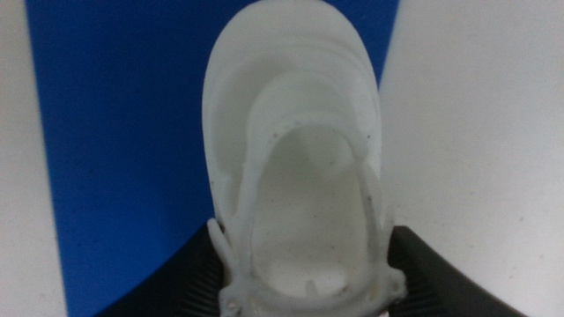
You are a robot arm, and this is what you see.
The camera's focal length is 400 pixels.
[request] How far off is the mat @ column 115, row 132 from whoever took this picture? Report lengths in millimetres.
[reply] 142
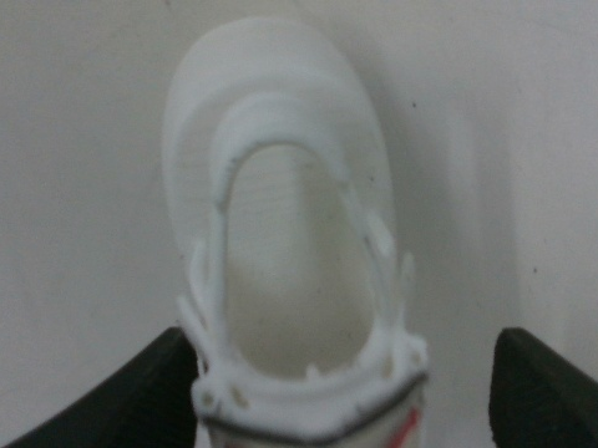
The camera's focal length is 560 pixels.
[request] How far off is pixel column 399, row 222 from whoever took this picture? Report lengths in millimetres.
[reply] 149
